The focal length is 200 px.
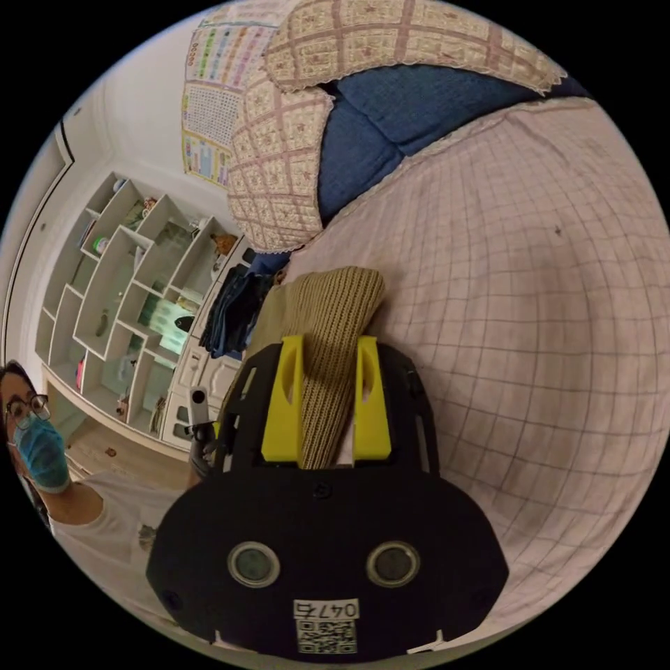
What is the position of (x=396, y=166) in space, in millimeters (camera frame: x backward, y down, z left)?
(-409, -486, -170)

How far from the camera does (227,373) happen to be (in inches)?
64.02

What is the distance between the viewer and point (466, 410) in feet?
0.352

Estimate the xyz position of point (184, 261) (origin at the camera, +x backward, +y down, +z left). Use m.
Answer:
(-1.379, -0.706, 1.372)

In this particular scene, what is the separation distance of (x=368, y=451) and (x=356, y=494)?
19 mm

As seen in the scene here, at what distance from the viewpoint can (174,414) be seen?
4.437ft

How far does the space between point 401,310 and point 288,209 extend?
2.382ft

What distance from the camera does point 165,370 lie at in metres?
1.645

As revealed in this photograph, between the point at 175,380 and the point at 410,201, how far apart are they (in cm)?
196.9

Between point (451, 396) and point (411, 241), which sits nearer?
point (451, 396)

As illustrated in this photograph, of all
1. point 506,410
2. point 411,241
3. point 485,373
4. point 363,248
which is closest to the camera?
point 506,410

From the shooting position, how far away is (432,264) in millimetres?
184

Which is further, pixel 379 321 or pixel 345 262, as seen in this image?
pixel 345 262

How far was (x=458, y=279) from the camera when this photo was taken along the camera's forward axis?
15.0 centimetres

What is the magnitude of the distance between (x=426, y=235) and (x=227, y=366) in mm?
1828

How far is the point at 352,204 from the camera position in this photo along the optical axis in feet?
1.828

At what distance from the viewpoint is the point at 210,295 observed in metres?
1.484

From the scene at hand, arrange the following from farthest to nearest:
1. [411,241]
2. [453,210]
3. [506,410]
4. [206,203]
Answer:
[206,203] > [411,241] > [453,210] > [506,410]

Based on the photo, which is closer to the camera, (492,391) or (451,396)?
(492,391)

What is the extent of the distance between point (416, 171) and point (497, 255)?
0.323 meters

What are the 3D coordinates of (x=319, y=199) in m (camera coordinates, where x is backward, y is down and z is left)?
(-0.569, -0.477, 0.058)

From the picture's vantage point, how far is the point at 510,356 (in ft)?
0.304
